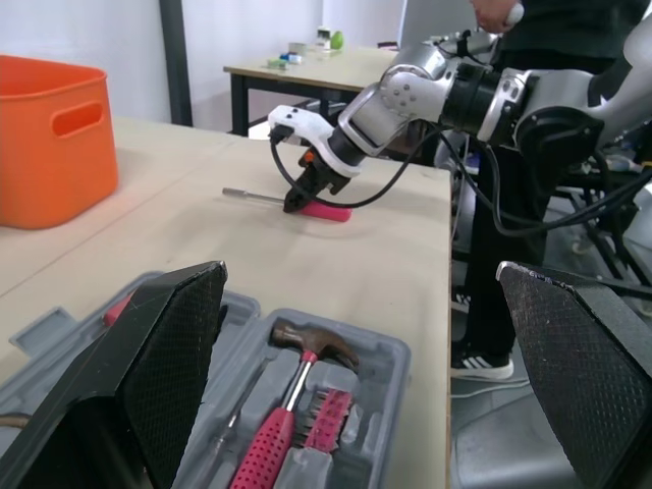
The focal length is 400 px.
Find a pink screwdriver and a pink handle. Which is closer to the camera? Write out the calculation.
Pink screwdriver: at (316, 209), depth ≈ 51.2 cm
Pink handle: at (259, 469), depth ≈ 22.4 cm
Depths: 22.4 < 51.2
Answer: pink handle
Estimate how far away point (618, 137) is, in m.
0.329
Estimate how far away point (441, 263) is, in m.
0.452
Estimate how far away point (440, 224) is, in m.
0.533
